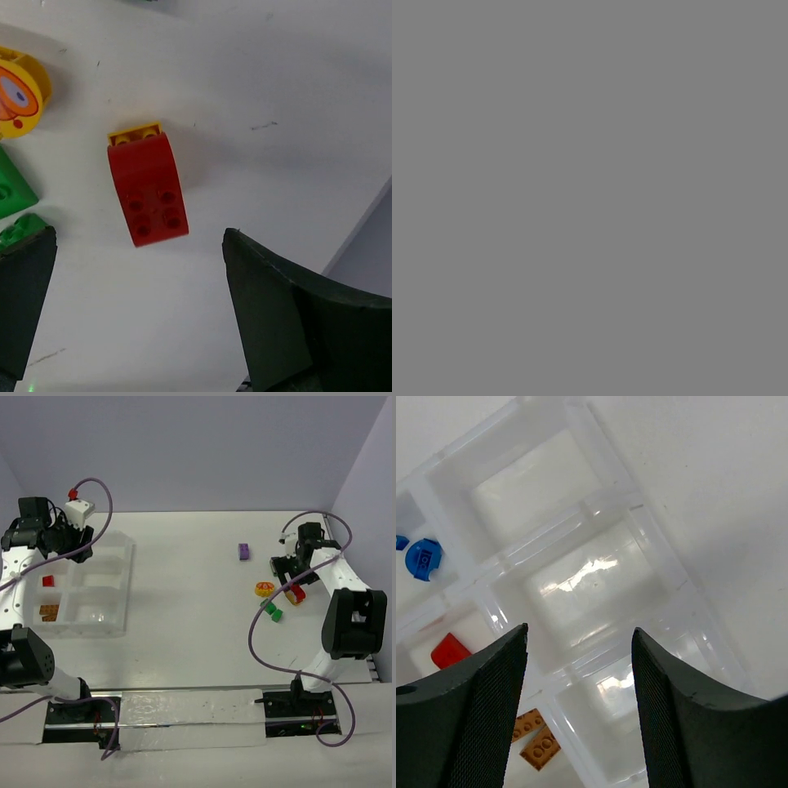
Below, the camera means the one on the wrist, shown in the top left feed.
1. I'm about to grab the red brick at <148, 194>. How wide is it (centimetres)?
3 cm.
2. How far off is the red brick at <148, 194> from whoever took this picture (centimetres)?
16 cm.
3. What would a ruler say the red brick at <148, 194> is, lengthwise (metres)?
0.06 m.
